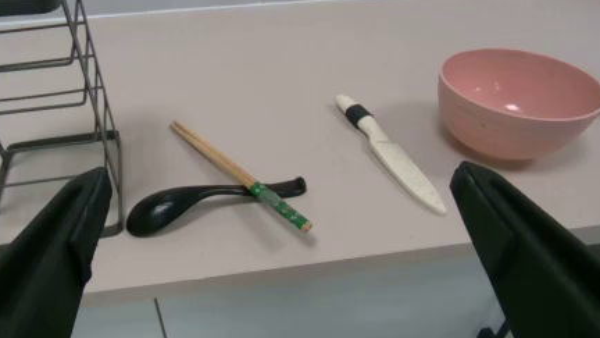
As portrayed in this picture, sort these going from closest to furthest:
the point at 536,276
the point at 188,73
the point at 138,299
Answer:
1. the point at 536,276
2. the point at 138,299
3. the point at 188,73

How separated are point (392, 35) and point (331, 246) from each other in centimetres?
46.6

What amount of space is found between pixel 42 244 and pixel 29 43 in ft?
2.380

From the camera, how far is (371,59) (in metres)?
0.668

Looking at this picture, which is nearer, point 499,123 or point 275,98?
point 499,123

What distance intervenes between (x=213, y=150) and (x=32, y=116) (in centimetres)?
24.1

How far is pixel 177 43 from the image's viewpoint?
2.264ft

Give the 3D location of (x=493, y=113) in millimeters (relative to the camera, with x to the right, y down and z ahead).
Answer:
(169, -47, 421)

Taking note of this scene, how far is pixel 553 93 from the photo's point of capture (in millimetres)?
511

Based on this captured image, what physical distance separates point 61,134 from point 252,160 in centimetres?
22.0

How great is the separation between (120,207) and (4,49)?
1.496 feet

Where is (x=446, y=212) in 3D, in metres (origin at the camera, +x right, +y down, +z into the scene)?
(0.130, 0.040, 0.419)

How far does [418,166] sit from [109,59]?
460mm

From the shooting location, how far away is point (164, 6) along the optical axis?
790 millimetres

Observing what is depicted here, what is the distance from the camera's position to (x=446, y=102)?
0.467 m

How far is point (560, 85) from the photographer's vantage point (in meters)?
0.507

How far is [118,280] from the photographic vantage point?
1.107 ft

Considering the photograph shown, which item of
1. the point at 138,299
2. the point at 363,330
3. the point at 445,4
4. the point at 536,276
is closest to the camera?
the point at 536,276

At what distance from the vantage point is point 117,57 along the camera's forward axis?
2.135 feet

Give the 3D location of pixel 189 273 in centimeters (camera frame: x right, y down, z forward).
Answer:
(-8.8, 8.3, 34.7)

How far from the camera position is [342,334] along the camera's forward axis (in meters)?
0.460
